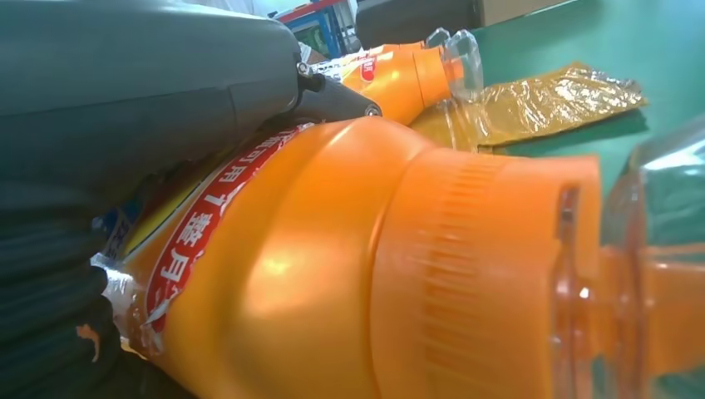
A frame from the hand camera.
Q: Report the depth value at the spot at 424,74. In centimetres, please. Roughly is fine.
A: 32
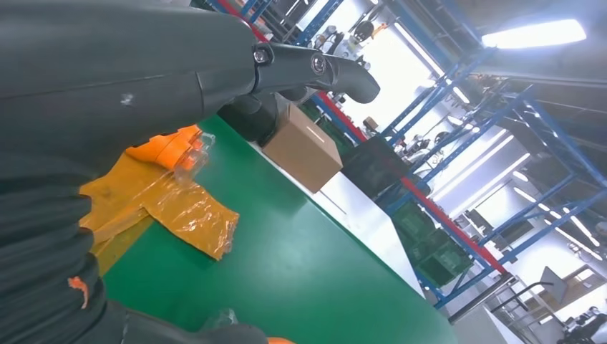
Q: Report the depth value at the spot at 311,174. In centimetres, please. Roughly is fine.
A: 89
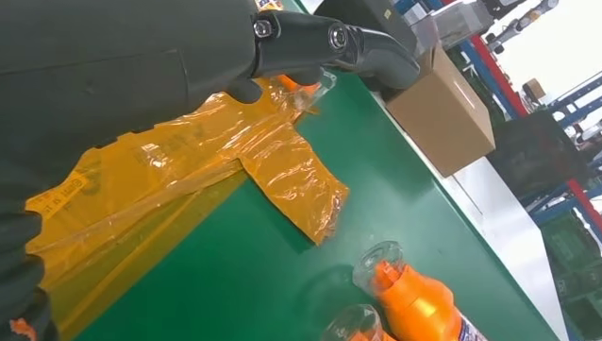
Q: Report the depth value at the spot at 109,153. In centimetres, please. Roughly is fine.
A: 30
